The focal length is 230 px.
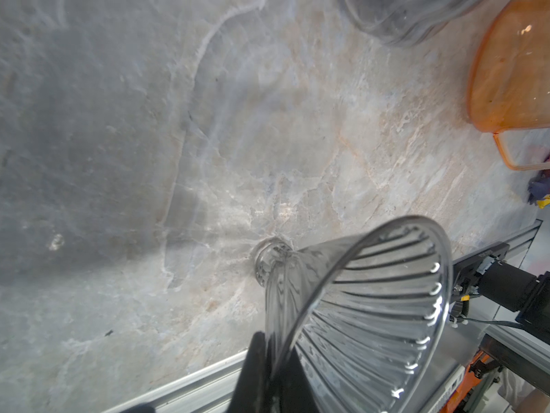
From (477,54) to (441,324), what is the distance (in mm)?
209

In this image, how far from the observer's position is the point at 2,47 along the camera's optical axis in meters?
0.077

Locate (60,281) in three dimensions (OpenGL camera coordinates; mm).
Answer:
(-99, -32, -105)

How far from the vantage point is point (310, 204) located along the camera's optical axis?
16.6 cm

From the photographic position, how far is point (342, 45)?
0.453 ft

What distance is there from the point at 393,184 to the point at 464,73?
0.109 metres

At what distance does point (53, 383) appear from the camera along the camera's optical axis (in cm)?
11.8

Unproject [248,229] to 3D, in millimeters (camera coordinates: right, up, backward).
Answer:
(-17, -14, -146)

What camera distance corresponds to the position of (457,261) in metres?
0.357

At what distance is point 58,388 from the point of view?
0.393ft

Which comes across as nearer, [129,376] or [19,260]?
[19,260]

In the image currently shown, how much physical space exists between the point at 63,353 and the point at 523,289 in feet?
1.746

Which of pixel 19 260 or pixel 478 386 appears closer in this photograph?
pixel 19 260

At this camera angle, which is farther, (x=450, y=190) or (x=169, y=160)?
(x=450, y=190)

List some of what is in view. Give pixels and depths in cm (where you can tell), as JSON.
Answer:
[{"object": "dripper", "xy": [361, 304]}, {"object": "orange carafe", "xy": [535, 64], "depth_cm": 17.5}]

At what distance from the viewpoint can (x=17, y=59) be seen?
0.259ft

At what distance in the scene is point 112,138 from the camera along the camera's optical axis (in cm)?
9.8

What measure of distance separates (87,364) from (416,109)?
27.4 cm
